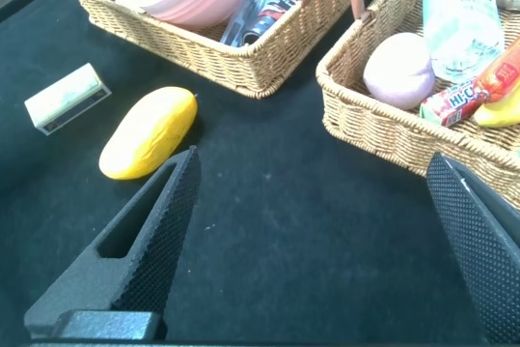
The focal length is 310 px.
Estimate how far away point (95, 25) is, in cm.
50.5
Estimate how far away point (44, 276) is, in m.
0.299
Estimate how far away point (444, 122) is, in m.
0.274
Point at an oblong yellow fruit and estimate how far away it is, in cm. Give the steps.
Position in the image: (158, 120)
Edges: (116, 178), (182, 89)
Apparent span = sqrt((182 - 116)^2 + (178 - 89)^2) = 111 px
True span: about 11.3 cm
Depth = focal length * true span / apparent span = 310 * 11.3 / 111 = 31.6 cm
